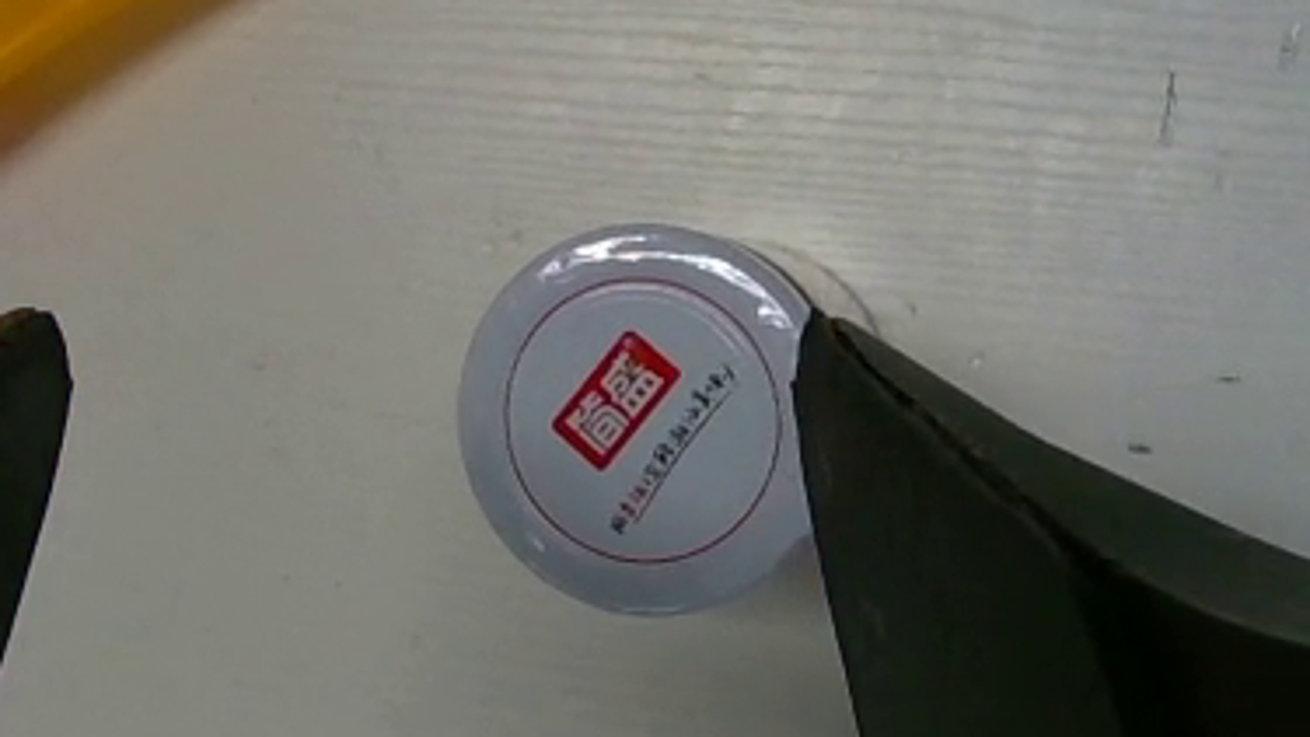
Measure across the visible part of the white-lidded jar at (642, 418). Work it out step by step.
Actual size ≈ 6.0 cm
Endpoints: (605, 605), (680, 228)
Size in the image = sqrt((680 - 605)^2 + (605 - 228)^2) = 384 px
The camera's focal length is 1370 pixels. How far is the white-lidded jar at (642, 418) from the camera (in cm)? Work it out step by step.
Distance from the camera = focal length * actual size / size in the image = 1370 * 6.0 / 384 = 21.4 cm
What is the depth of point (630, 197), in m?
0.315
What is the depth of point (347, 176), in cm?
34.1
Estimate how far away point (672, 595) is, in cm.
21.2
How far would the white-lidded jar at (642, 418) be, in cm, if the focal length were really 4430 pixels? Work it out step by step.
Distance from the camera = focal length * actual size / size in the image = 4430 * 6.0 / 384 = 69.2 cm
